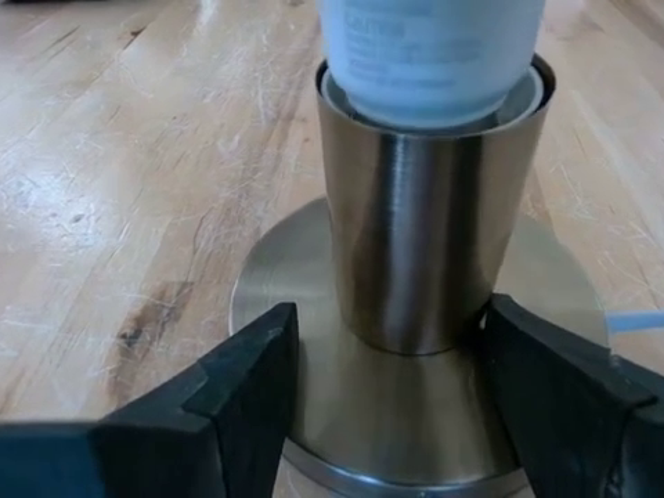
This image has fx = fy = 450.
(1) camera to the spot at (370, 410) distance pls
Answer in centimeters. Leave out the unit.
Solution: 9.8
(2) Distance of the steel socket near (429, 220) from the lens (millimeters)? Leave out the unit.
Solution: 80
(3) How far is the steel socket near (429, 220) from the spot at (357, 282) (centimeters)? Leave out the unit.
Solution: 2.6
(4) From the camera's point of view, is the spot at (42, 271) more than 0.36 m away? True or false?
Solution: false
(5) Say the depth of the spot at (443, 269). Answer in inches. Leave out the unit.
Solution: 3.5
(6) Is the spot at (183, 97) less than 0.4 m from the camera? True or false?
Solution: true
